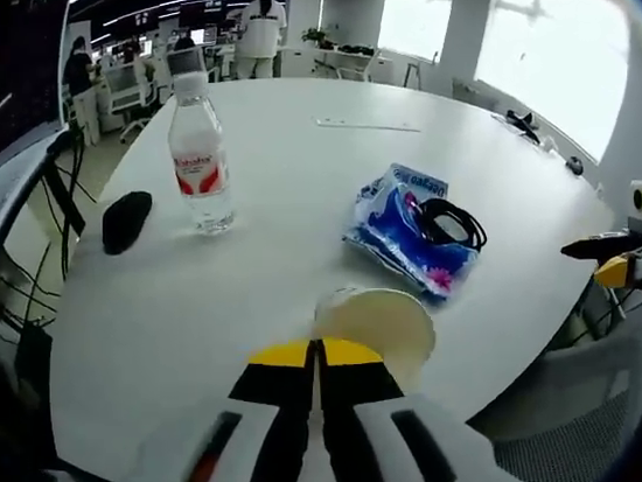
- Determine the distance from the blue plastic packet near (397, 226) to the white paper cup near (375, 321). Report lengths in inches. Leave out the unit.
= 6.5
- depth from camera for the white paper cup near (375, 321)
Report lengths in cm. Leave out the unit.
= 12.4
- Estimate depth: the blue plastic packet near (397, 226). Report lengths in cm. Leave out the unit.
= 26.6
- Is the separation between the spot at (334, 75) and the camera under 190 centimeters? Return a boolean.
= false
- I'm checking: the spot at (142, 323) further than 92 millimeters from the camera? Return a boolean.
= true
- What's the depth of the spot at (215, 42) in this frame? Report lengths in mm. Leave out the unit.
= 2116
